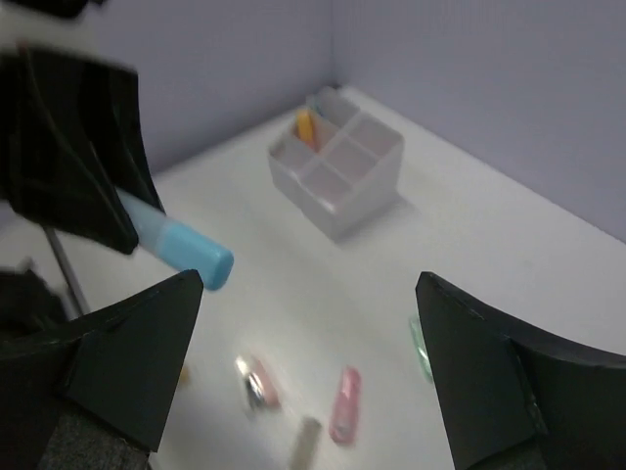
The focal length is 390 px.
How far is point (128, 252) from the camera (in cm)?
20.9
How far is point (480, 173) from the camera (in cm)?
70.0
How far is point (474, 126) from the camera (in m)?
0.70
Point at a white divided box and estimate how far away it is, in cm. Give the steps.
Pixel: (339, 181)
Edge pixels: (300, 209), (379, 120)
Size in the image = √((379 - 300)² + (209 - 120)²) = 119 px
Actual size ≈ 19.1 cm
Depth = focal length × actual size / size in the image = 390 × 19.1 / 119 = 62.6 cm
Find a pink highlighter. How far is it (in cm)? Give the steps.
Pixel: (344, 420)
Edge pixels: (340, 444), (354, 368)
Size in the image = √((354 - 340)² + (444 - 368)²) = 77 px
Actual size ≈ 8.8 cm
Depth = focal length × actual size / size in the image = 390 × 8.8 / 77 = 44.6 cm
